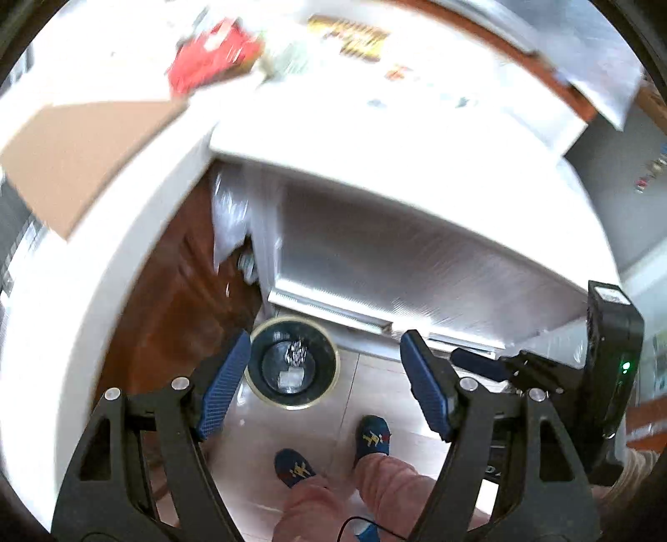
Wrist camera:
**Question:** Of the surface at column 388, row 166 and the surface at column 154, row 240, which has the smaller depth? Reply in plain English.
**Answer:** The surface at column 154, row 240 sits closer.

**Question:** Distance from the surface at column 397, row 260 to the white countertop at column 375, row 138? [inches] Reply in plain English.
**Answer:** roughly 5.6 inches

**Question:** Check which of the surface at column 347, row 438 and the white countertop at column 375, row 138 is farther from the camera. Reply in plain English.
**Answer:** The surface at column 347, row 438 is farther.

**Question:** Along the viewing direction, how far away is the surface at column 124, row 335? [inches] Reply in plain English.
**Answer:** Roughly 6.4 inches.

